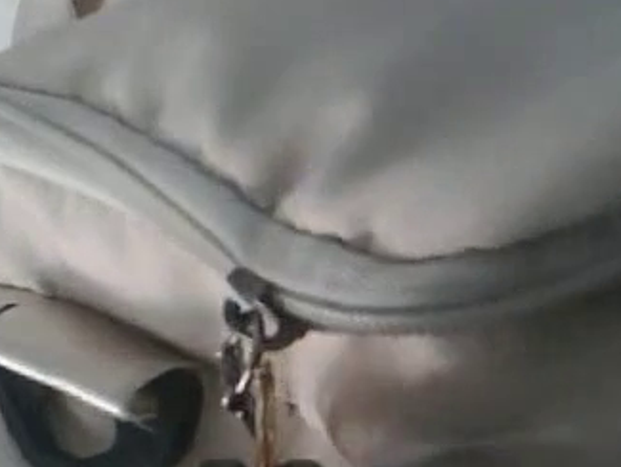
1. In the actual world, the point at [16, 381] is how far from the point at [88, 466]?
0.024 m
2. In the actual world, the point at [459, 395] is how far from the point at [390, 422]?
0.011 m
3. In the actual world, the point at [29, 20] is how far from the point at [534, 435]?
0.258 m
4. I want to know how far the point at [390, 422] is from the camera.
0.139 m
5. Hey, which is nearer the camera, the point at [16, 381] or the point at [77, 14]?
The point at [16, 381]
